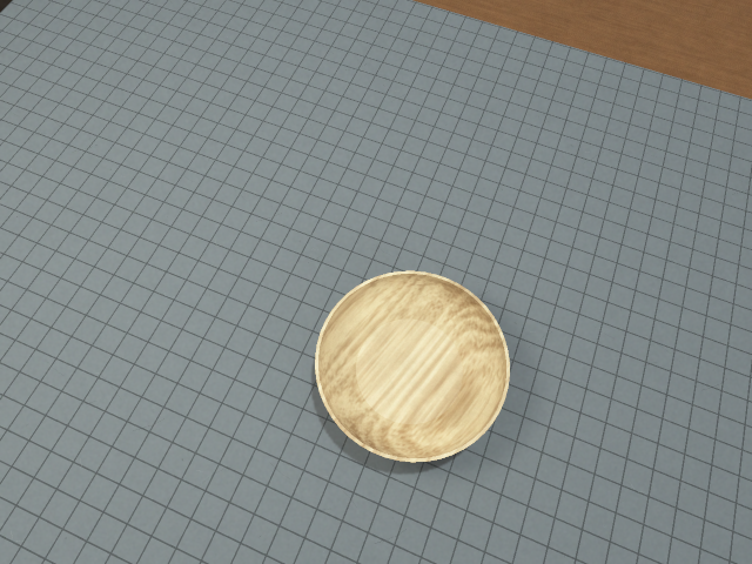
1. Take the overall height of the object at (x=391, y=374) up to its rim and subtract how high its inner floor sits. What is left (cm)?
3 centimeters
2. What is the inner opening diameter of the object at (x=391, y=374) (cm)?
12 centimeters
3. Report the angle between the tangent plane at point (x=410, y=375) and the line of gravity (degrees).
90 deg
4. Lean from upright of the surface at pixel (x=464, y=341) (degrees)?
58 deg
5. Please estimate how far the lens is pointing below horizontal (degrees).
66 deg
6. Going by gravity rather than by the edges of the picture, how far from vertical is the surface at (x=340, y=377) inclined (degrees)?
53 deg
